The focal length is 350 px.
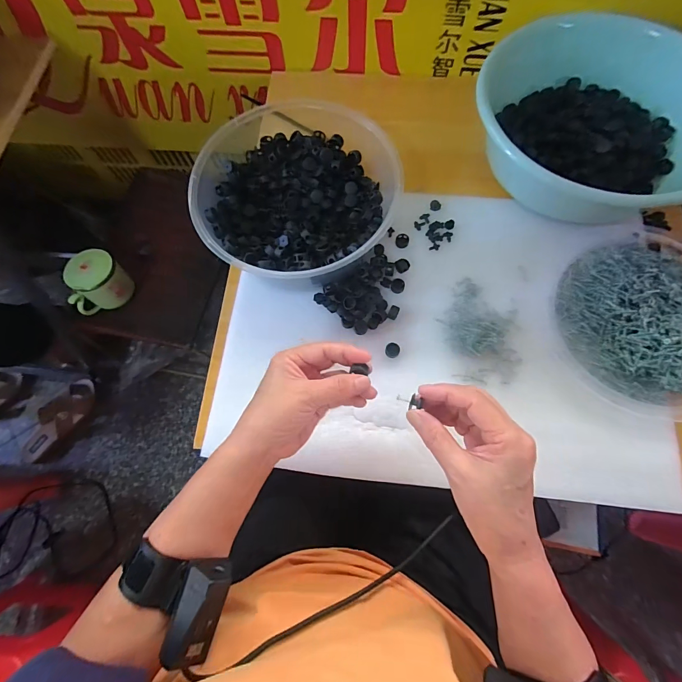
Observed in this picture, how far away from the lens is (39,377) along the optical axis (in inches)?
42.32

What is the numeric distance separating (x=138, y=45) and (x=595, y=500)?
0.95m

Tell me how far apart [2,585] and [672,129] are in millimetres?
1643

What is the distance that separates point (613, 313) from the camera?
42.0cm

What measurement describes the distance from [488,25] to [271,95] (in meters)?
0.35

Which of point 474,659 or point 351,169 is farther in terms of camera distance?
point 351,169

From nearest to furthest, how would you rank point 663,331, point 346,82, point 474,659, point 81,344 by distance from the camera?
point 474,659
point 663,331
point 346,82
point 81,344

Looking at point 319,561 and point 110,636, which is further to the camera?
point 319,561

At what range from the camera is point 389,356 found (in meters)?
0.44

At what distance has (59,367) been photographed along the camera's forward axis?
1.10 metres

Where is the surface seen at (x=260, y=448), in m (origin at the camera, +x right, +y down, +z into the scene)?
(-0.070, 0.094, 0.304)

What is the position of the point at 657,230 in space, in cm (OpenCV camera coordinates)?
(42.4, -14.8, 47.1)

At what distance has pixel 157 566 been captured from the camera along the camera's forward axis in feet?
0.92

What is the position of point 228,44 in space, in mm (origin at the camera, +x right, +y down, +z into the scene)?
(-187, -493, 584)

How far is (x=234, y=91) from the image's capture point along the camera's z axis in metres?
0.65

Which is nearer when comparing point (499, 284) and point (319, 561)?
point (319, 561)

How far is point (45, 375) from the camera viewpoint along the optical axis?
1.09 m

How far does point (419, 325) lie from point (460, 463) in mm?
214

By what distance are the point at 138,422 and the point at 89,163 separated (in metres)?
0.81

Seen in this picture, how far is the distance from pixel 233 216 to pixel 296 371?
24.9 centimetres

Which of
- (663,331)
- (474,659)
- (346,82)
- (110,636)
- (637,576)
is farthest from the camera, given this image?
(637,576)

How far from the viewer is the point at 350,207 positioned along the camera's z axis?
1.530 ft

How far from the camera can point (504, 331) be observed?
1.437 feet
